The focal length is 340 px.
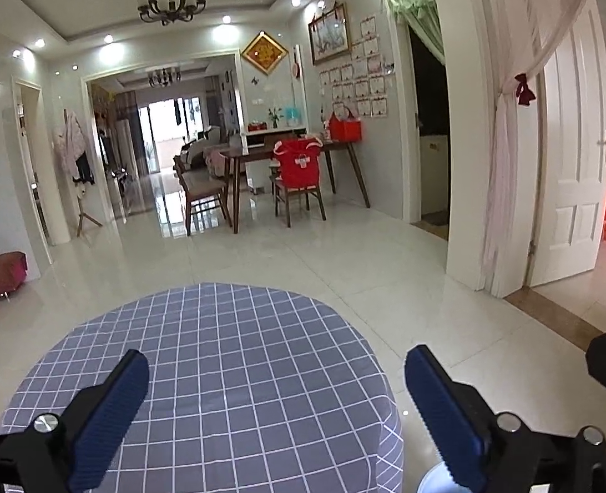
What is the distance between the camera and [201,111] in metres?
4.968

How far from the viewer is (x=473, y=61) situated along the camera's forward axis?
1.402 metres

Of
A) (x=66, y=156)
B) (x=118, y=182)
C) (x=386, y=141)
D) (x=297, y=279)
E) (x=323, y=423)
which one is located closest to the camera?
(x=323, y=423)

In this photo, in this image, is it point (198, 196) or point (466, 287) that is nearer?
point (466, 287)

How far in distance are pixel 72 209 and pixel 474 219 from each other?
14.545 ft

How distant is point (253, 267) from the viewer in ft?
7.914

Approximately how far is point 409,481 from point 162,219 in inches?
154.54

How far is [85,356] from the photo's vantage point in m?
0.462

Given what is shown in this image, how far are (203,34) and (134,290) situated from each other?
3557mm

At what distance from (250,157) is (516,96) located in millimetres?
2337

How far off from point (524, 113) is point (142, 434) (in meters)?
1.880

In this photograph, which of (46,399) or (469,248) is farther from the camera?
(469,248)

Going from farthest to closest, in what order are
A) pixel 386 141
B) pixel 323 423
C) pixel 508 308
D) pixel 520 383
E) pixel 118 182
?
pixel 118 182
pixel 386 141
pixel 508 308
pixel 520 383
pixel 323 423

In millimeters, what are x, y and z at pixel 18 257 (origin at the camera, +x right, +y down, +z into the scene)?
(-2559, 73, 2293)

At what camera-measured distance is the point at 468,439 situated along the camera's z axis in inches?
2.77

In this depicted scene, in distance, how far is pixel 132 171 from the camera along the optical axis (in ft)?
15.686

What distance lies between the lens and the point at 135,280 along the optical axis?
2.364m

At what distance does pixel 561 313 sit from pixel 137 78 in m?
5.797

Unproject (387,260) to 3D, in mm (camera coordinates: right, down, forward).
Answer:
(586, 96, 2333)

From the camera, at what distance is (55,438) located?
5.9 cm

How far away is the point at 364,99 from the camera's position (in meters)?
3.078

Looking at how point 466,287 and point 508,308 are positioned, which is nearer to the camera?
point 508,308

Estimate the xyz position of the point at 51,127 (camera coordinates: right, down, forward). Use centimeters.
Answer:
(-310.5, -153.5, 323.5)
